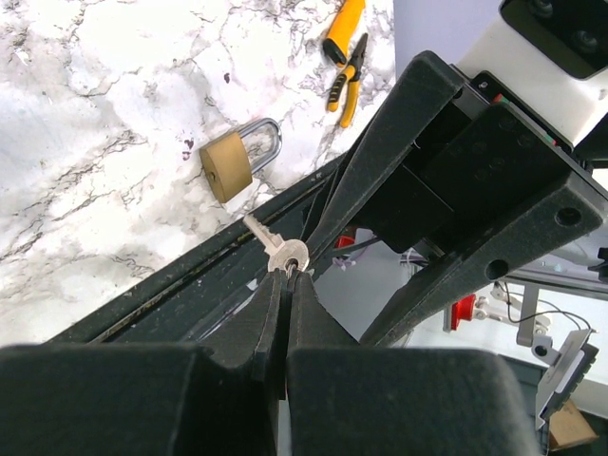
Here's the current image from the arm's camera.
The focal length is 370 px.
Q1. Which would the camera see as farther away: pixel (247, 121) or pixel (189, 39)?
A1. pixel (247, 121)

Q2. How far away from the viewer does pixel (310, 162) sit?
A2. 50.2 cm

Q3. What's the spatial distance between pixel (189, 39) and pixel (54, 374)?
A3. 34.4 cm

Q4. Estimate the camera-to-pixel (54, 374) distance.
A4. 3.1 cm

